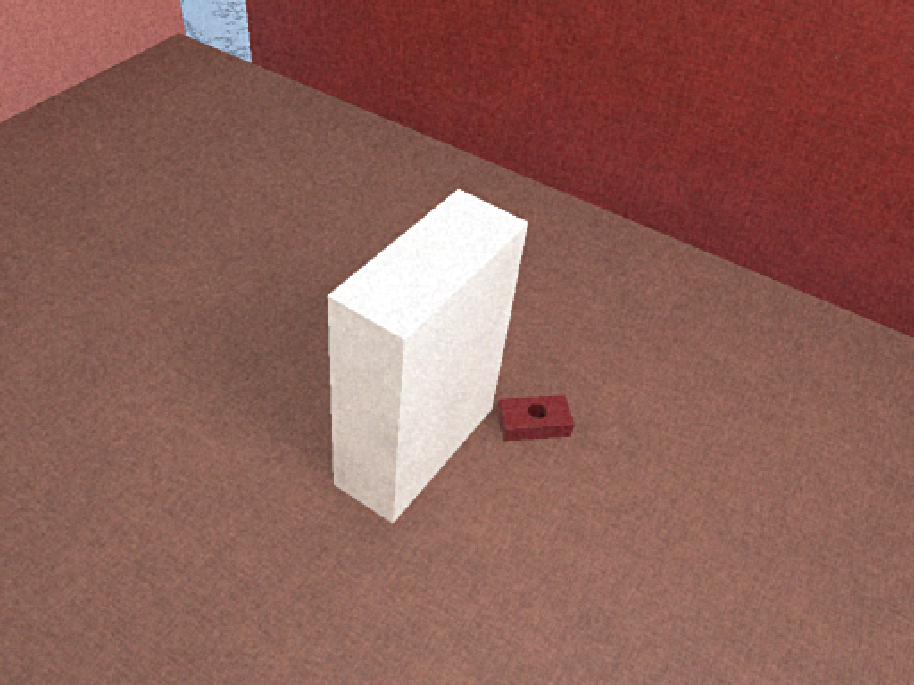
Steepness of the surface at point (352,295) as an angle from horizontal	1°
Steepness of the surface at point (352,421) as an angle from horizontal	90°
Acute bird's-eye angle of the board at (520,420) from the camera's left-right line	9°
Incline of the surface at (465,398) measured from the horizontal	90°
